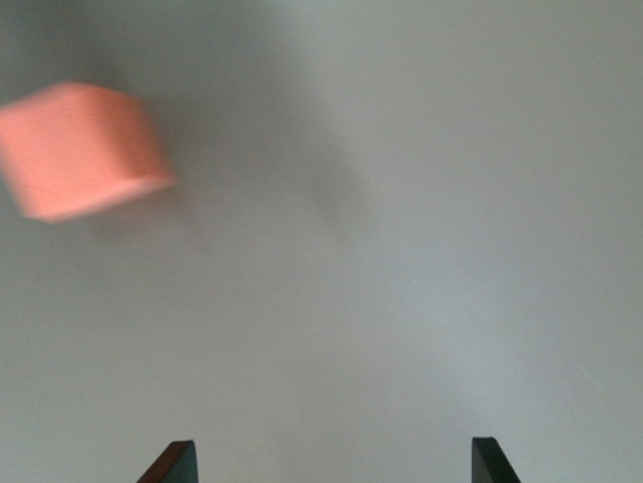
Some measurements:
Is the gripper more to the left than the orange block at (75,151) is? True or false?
false

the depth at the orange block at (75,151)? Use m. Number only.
0.259

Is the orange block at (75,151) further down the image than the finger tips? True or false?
false

